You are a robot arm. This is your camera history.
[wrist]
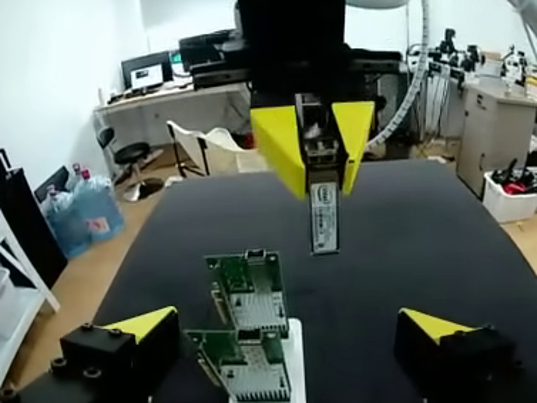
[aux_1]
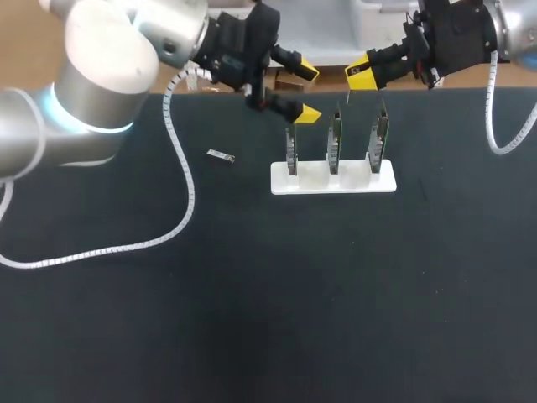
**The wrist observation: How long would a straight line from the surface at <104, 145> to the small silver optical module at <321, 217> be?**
approximately 2.38 m

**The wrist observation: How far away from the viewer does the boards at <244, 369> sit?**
approximately 0.20 m

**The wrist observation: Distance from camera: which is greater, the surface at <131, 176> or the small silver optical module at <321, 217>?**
the surface at <131, 176>

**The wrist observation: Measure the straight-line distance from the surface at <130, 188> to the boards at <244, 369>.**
approximately 2.53 m

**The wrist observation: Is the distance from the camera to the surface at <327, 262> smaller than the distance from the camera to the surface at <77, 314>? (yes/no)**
yes

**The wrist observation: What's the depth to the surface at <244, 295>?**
approximately 0.27 m

